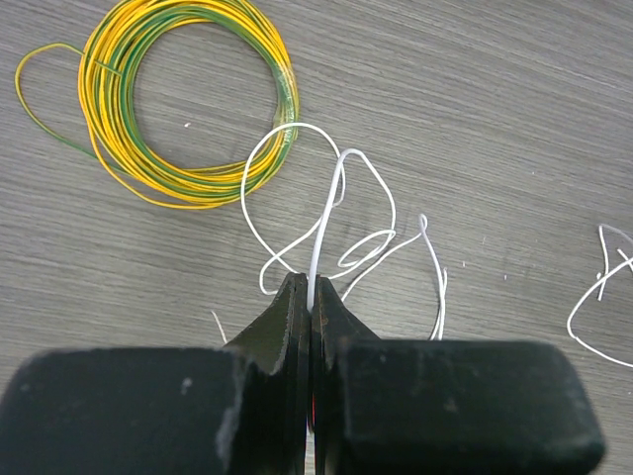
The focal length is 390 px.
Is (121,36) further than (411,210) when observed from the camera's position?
No

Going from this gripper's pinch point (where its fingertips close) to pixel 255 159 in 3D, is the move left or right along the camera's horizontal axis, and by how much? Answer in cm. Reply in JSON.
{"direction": "left", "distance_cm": 3.4}

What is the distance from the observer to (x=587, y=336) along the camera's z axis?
0.950ft

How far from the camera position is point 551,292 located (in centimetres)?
28.3

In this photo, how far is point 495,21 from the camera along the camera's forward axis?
27.0 centimetres

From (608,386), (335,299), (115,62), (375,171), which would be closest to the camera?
(335,299)

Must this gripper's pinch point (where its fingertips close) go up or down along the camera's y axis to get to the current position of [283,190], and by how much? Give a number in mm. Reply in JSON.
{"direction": "up", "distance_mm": 49}

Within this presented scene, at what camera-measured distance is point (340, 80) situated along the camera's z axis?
25.0 centimetres

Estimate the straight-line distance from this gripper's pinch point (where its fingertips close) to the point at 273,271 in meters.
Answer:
0.10

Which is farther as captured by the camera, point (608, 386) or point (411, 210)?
point (608, 386)

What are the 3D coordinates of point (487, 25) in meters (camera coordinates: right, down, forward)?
(0.119, -0.150, 0.269)

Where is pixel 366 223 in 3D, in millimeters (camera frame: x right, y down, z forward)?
(32, -11, 255)

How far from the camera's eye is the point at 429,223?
26.3 centimetres

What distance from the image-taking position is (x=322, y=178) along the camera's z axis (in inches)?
9.79

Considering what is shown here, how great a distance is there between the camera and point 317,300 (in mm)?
113

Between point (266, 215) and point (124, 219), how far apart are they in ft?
0.27

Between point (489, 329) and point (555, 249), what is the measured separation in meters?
0.08

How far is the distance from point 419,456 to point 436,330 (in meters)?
0.25

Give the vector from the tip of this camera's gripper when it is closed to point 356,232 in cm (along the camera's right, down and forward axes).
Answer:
(2.9, -2.3, 10.4)

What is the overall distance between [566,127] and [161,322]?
310 mm

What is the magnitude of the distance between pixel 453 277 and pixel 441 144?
0.09 m

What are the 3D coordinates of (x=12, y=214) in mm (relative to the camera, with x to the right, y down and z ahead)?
(-171, -14, 215)

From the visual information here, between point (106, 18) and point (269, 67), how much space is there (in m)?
0.09

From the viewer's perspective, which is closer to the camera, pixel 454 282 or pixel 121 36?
pixel 121 36

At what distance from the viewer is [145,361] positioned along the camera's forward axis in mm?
33

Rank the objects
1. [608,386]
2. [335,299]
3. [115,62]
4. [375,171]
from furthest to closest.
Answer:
[608,386] → [375,171] → [115,62] → [335,299]

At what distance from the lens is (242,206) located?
23.5 cm
